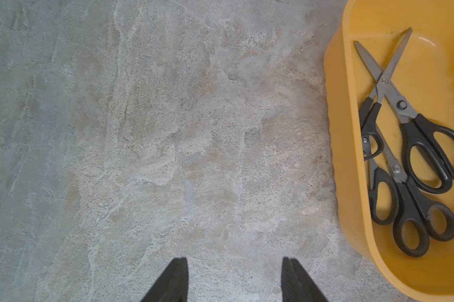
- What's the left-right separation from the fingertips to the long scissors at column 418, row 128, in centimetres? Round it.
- 19 cm to the right
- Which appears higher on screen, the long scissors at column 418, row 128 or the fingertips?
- The long scissors at column 418, row 128
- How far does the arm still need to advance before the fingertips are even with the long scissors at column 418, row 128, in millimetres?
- Around 150 mm
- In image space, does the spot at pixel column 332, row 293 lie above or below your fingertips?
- Below
